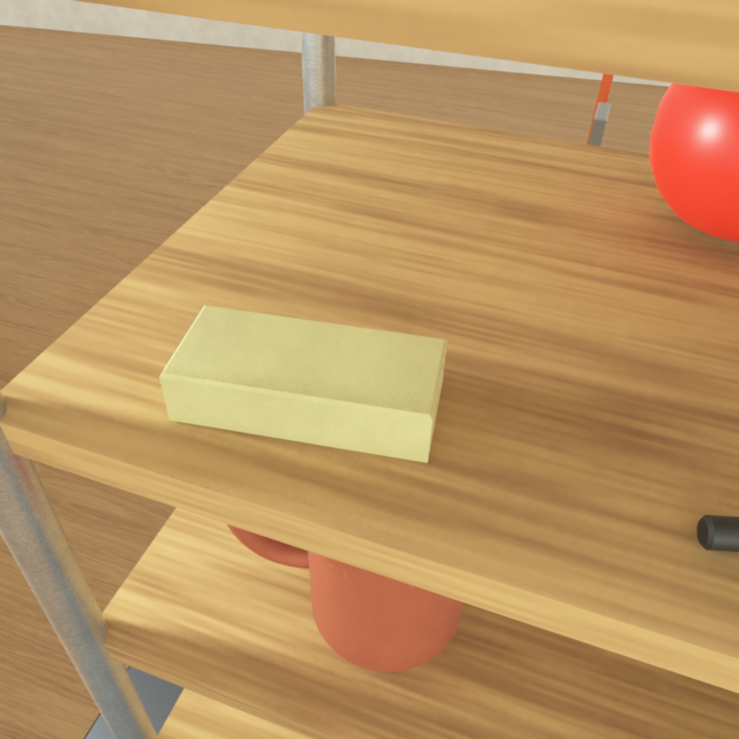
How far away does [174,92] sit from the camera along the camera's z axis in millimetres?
3289

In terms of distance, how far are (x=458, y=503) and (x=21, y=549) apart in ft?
0.496

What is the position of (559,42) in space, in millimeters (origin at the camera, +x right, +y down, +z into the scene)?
(24, -42, 90)

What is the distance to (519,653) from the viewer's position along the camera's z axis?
292 millimetres

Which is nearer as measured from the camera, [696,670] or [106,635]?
[696,670]

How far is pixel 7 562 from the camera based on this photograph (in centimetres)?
141.8

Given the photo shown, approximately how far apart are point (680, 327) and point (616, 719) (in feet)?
0.504

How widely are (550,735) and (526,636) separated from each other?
0.040m

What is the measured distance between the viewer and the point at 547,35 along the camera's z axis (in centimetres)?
9.0

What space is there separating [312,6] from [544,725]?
0.266 m

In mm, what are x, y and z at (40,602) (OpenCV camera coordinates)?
(-123, 87, 263)

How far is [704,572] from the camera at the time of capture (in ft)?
0.564

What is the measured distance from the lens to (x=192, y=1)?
0.104 meters

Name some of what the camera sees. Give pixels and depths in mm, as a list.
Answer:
- block (307, 382): 192 mm

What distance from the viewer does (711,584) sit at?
169 mm

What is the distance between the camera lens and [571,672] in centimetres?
28.7

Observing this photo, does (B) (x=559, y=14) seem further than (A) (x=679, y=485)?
No

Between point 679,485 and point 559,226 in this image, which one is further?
point 559,226
